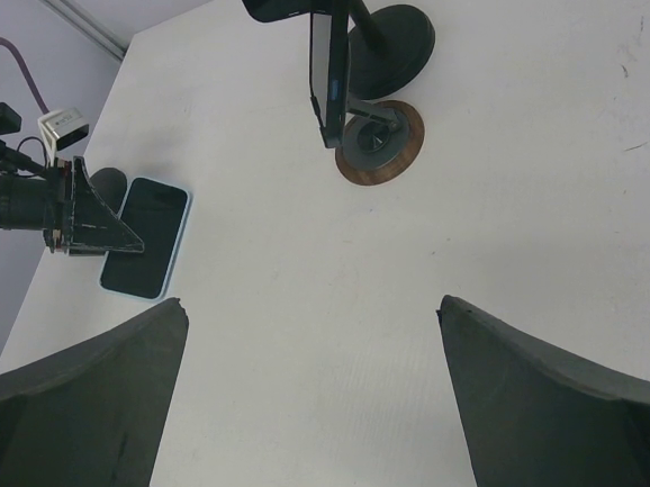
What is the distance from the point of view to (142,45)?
83.2 cm

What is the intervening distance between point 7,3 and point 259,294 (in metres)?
0.729

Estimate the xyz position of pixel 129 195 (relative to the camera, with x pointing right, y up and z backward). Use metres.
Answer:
(-0.253, 0.062, -0.564)

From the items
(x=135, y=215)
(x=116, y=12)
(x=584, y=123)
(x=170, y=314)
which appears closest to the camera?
(x=170, y=314)

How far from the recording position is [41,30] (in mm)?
793

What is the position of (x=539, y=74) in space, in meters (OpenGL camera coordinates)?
(0.181, 0.143, -0.376)

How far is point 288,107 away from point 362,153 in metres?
0.152

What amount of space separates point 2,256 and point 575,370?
901 mm

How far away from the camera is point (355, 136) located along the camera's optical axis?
0.444m

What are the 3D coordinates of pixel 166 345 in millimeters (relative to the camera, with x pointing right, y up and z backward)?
(-47, -30, -129)

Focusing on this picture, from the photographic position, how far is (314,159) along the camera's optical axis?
477 mm

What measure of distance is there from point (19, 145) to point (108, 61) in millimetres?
264

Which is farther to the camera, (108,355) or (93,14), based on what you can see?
(93,14)

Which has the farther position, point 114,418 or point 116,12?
point 116,12

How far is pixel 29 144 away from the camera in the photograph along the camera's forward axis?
0.781 meters

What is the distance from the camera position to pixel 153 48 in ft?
2.626

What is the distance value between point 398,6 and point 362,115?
16.9 cm

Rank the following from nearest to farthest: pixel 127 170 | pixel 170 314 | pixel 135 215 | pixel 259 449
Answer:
pixel 170 314
pixel 259 449
pixel 135 215
pixel 127 170

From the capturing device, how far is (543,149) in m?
0.349

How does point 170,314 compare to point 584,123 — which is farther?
point 584,123

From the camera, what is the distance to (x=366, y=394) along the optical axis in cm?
34.7

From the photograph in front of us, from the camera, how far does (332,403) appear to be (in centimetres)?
35.9

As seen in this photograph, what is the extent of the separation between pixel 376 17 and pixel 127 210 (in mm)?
378
